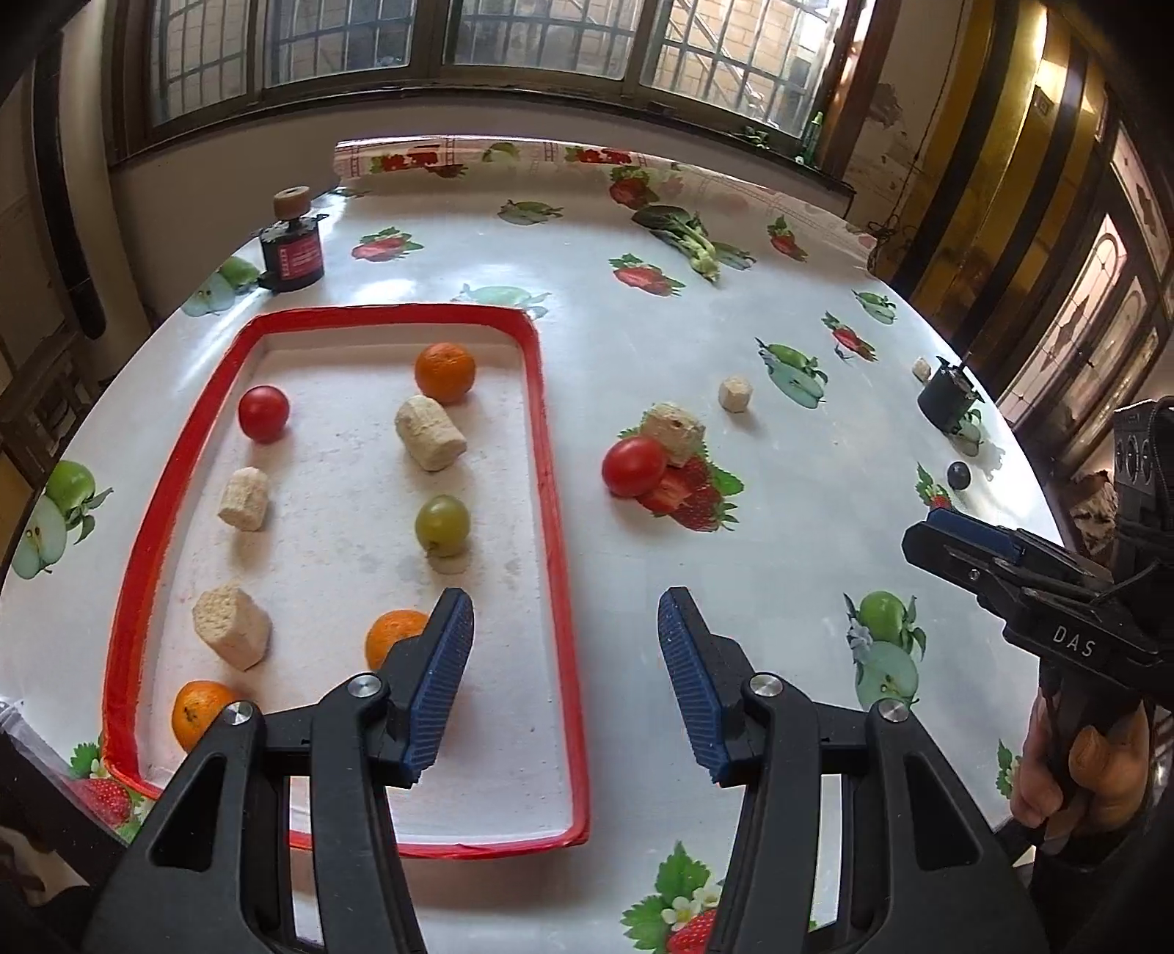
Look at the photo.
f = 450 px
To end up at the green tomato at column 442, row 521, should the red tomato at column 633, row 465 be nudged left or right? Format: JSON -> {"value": "left"}
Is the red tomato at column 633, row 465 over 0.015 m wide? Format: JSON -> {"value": true}
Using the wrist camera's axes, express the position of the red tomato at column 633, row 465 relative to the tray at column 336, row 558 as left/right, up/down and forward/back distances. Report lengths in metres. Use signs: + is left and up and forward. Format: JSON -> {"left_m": -0.144, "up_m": 0.045, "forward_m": 0.037}
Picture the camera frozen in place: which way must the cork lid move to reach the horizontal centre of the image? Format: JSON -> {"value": "right"}
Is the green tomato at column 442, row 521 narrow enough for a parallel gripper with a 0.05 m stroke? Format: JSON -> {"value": true}
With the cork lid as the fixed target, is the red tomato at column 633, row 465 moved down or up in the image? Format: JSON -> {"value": "up"}
